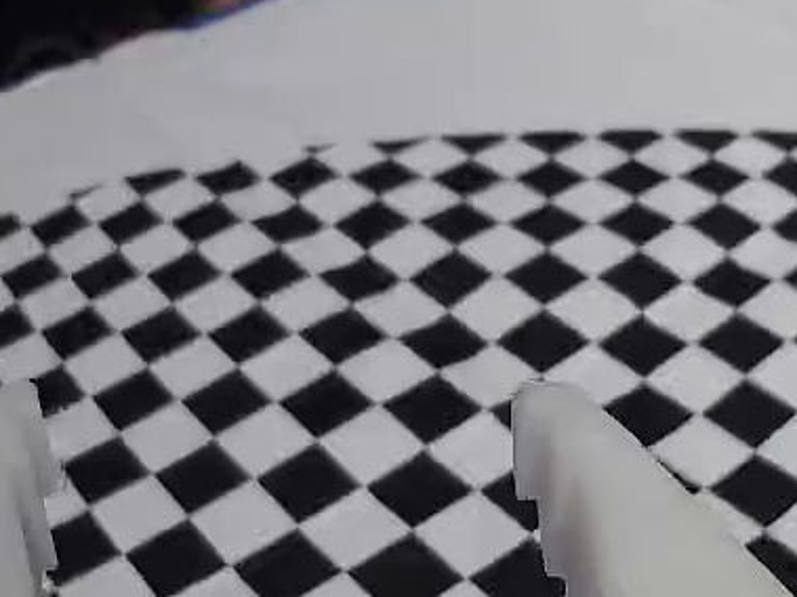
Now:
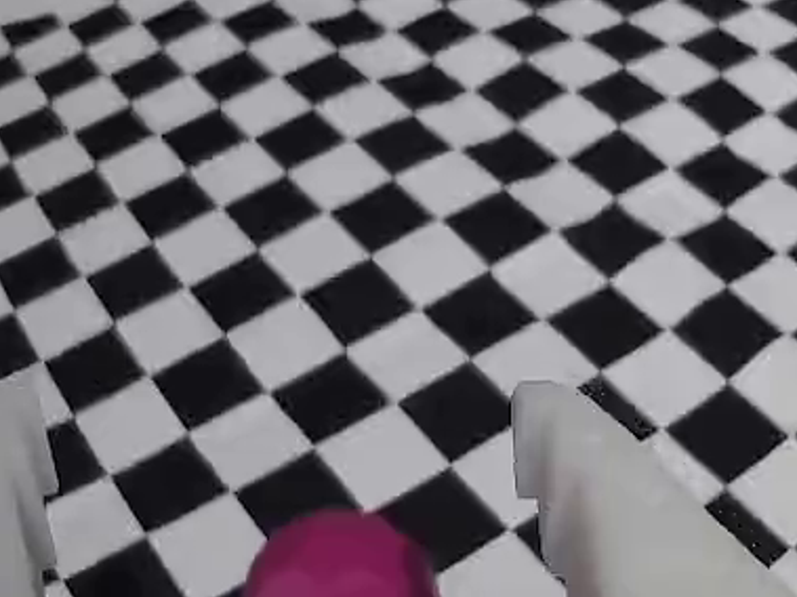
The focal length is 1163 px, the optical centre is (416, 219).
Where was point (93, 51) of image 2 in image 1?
[54, 252]
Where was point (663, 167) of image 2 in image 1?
[585, 340]
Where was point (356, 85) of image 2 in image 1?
[299, 278]
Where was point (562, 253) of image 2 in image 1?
[493, 427]
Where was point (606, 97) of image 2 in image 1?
[532, 278]
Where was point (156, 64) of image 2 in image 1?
[113, 264]
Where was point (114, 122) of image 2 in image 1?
[77, 322]
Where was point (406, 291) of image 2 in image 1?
[351, 469]
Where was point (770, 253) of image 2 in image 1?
[687, 413]
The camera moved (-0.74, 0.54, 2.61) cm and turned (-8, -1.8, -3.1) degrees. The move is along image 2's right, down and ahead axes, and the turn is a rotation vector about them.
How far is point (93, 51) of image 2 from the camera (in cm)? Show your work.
Match in image 1: (54, 252)
Lens distortion: too large to triangulate
Depth ≈ 36.3 cm
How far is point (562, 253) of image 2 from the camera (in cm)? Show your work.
Match in image 1: (493, 427)
Lens distortion: small
Corrected for the turn = (493, 427) rotated by (8, 1.8, 3.1) degrees = (522, 268)
Parallax in x = 522 - 562 = -40 px
Pixels from centre = 522 - 416 = 106 px
Depth = (focal length × move right - pixels from centre × move ahead) / parallax = (1163 × (-0.74) - 106 × 2.61) / (-40) = (-860.62 - 276.66) / (-40) = -1137.28 / (-40) = 28.4 cm
